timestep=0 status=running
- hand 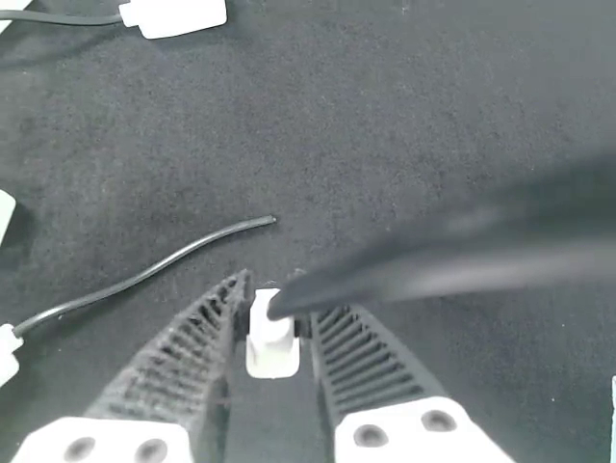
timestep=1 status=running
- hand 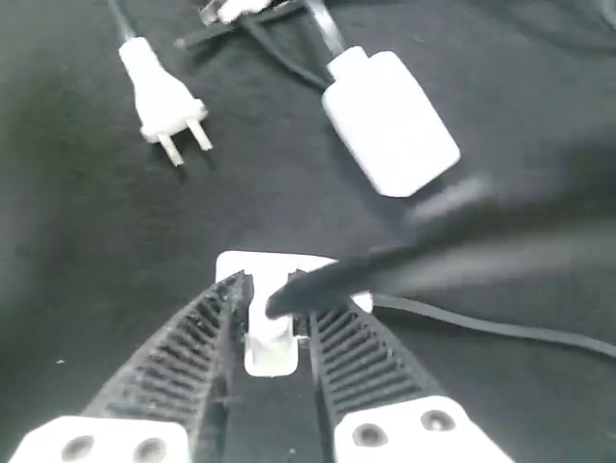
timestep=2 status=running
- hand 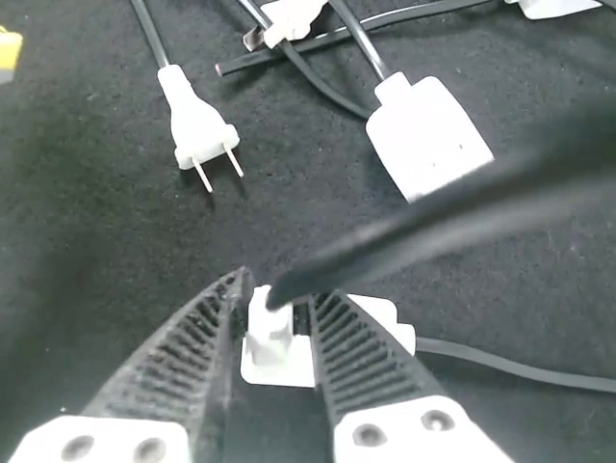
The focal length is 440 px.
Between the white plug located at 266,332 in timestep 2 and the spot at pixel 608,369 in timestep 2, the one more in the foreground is the white plug located at 266,332 in timestep 2.
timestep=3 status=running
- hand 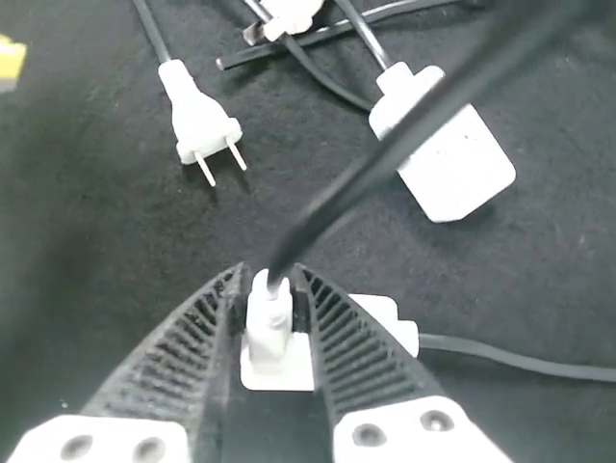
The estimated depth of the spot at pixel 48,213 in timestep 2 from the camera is 162 mm.
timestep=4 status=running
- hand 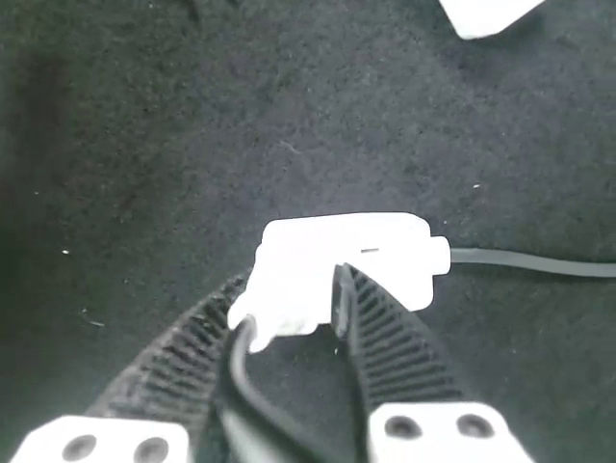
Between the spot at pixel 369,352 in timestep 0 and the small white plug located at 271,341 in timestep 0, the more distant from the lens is the small white plug located at 271,341 in timestep 0.
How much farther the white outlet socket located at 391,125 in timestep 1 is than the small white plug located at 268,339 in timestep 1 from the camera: 45 mm.
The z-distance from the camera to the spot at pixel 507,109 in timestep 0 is 264 mm.
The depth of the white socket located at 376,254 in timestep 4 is 129 mm.
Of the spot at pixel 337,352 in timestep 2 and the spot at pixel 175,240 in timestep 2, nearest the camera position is the spot at pixel 337,352 in timestep 2.
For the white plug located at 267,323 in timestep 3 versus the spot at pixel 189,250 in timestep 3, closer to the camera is the white plug located at 267,323 in timestep 3.
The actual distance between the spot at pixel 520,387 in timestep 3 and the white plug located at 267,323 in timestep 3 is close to 96 mm.
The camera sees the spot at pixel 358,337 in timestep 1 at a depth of 100 mm.
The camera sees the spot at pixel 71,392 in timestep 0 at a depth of 200 mm.
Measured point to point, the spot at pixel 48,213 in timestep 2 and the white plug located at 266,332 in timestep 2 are 101 mm apart.
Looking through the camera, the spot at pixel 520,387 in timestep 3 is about 151 mm away.
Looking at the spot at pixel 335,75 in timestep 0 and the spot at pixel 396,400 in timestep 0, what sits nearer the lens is the spot at pixel 396,400 in timestep 0.
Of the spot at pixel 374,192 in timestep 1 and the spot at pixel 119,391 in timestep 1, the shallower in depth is the spot at pixel 119,391 in timestep 1.
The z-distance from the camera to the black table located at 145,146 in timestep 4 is 137 mm.
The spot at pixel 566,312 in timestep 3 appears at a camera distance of 157 mm.
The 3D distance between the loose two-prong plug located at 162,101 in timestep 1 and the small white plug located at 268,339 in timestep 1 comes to 103 mm.
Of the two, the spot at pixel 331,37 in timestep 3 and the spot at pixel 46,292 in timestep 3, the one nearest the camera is the spot at pixel 46,292 in timestep 3.
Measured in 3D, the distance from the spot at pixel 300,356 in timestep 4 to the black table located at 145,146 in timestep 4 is 85 mm.
